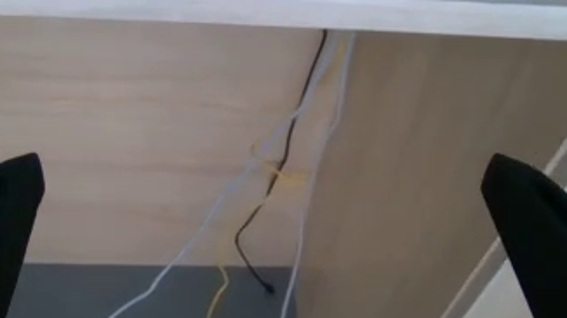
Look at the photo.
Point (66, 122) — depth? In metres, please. 0.930m
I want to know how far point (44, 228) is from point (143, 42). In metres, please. 0.508m
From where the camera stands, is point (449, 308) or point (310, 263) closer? point (449, 308)
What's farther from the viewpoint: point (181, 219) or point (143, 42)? point (181, 219)
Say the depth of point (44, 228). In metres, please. 1.123m
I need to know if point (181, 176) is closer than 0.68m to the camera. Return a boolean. false
